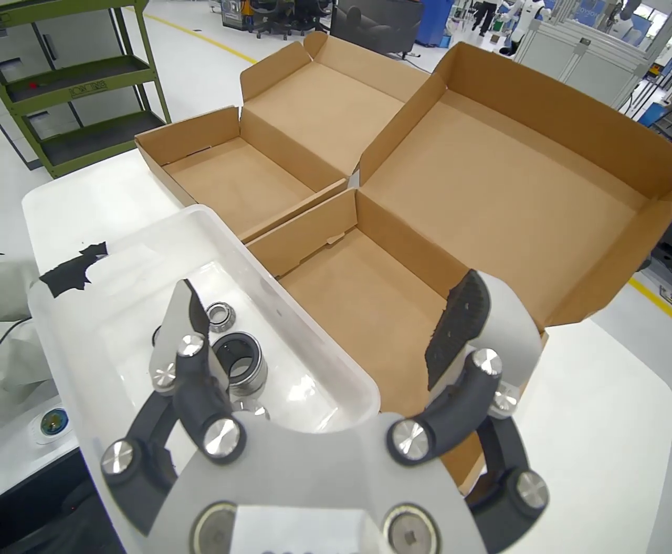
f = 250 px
**Say the depth of the spot at pixel x=338, y=473. Use a full sentence.**
The camera sees the spot at pixel x=338, y=473 at a depth of 2.1 inches.

**Could you estimate how far the spot at pixel x=487, y=376 is from the camera? Use a full sentence.**
The distance between the lens and the spot at pixel x=487, y=376 is 2.8 inches.

**Compare the depth of the spot at pixel x=426, y=74 and the spot at pixel x=343, y=191; which is closer to the camera? Use a full sentence.**
Depth-wise, of the spot at pixel x=426, y=74 and the spot at pixel x=343, y=191, the nearer is the spot at pixel x=343, y=191.

